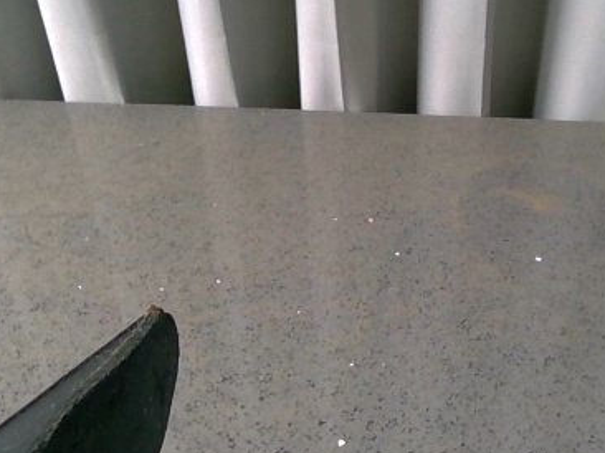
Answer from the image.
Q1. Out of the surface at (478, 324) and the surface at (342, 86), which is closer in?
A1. The closer one is the surface at (478, 324).

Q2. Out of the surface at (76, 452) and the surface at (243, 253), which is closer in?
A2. The closer one is the surface at (76, 452).

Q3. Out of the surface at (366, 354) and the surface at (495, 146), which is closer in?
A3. The closer one is the surface at (366, 354).

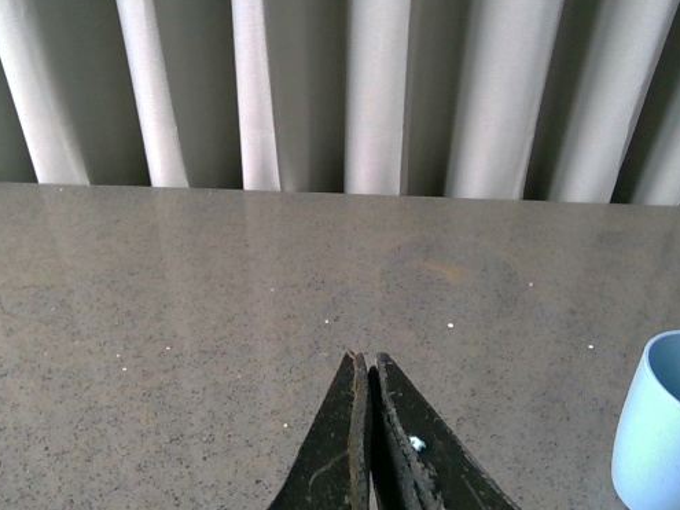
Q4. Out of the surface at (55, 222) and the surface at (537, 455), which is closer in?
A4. The closer one is the surface at (537, 455).

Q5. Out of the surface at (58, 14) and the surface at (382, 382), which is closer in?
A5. The closer one is the surface at (382, 382).

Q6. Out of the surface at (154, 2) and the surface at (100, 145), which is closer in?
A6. The closer one is the surface at (154, 2).

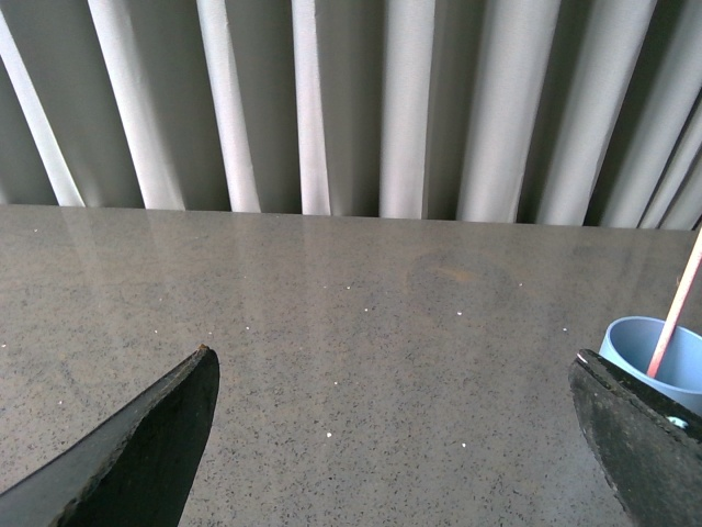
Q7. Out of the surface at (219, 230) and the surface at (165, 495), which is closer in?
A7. The closer one is the surface at (165, 495).

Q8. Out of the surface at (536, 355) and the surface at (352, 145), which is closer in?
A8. The closer one is the surface at (536, 355).

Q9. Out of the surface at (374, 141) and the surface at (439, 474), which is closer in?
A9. The closer one is the surface at (439, 474).

